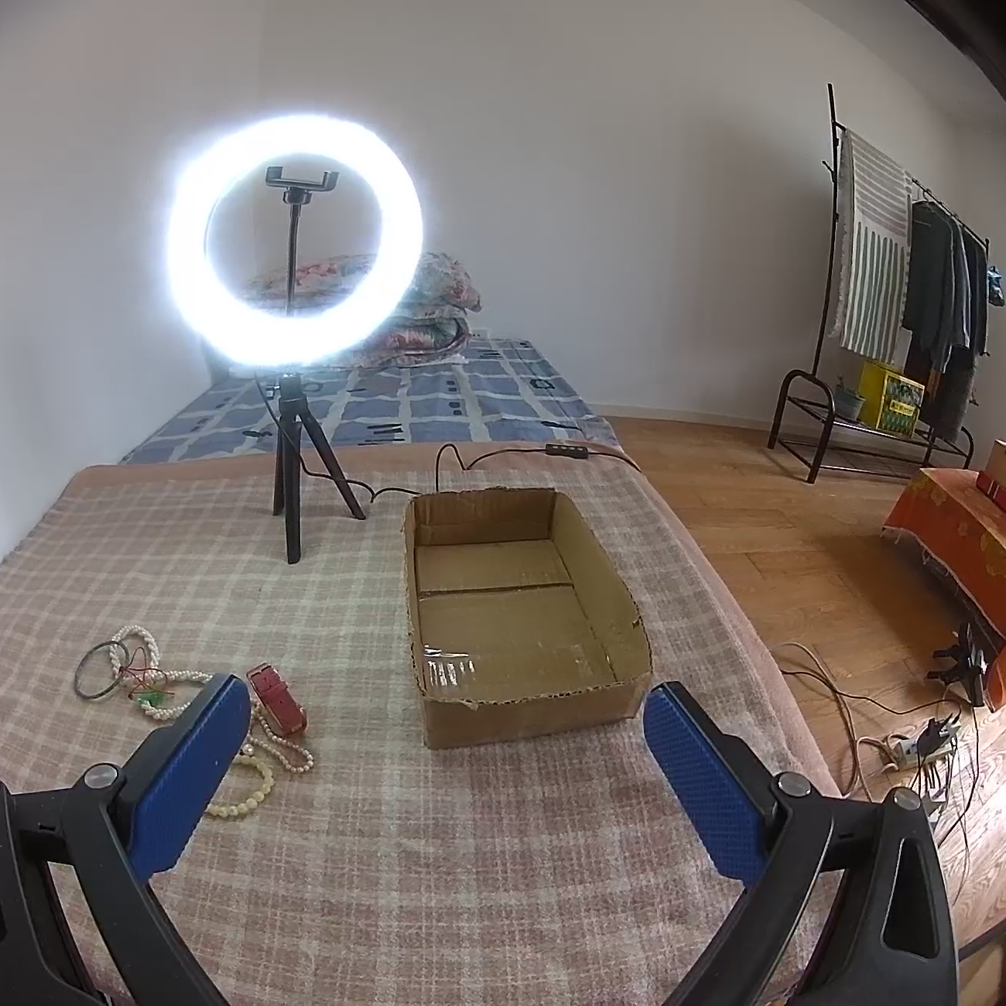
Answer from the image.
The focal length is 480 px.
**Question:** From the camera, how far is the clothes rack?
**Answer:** Maybe 142.5 cm.

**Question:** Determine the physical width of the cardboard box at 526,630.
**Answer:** It measures about 19.3 cm.

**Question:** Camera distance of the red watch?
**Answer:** Its depth is about 30.4 cm.

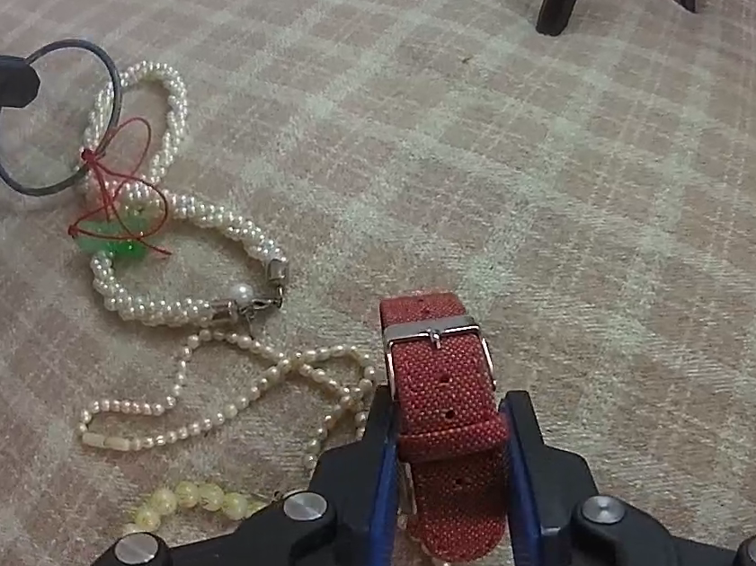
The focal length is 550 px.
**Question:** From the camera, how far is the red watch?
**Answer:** Maybe 10.4 cm.

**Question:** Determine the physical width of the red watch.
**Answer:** It measures about 2.0 cm.

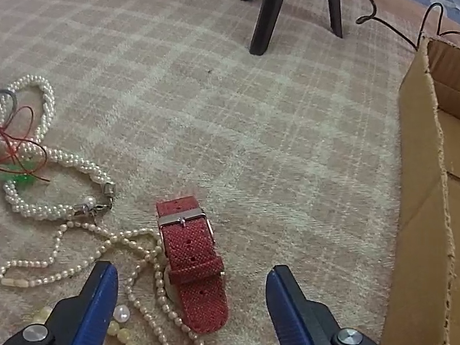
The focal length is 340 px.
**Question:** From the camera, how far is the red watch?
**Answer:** Maybe 12.8 cm.

